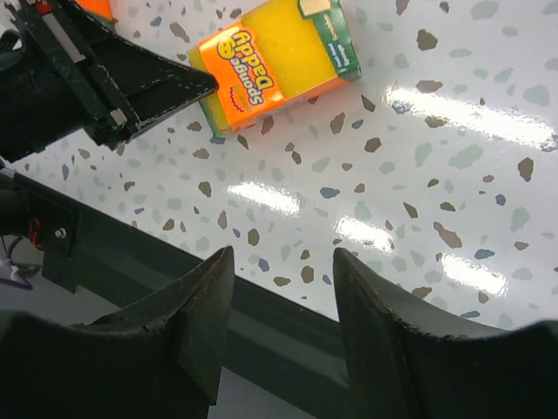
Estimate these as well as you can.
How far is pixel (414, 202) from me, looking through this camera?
12.4 in
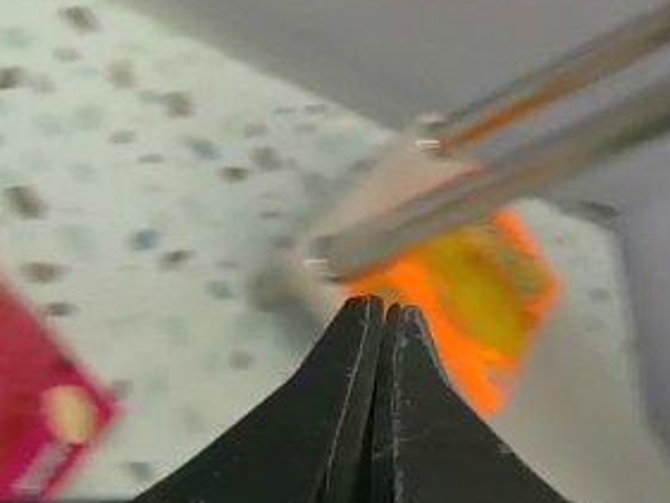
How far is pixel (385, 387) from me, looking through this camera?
4.2 in
